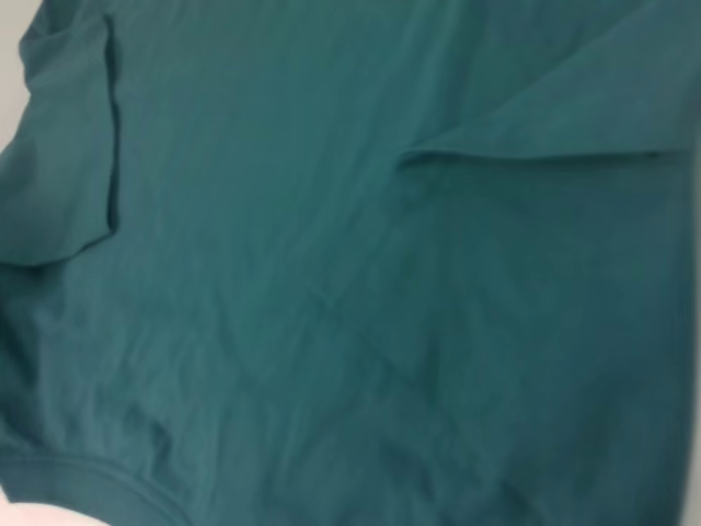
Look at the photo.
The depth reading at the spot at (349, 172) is 0.311m.
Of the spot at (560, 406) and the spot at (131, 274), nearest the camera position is the spot at (560, 406).
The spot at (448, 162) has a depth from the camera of 0.277m.
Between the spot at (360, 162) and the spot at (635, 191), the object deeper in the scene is the spot at (360, 162).
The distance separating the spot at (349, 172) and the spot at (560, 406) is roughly 0.145m.
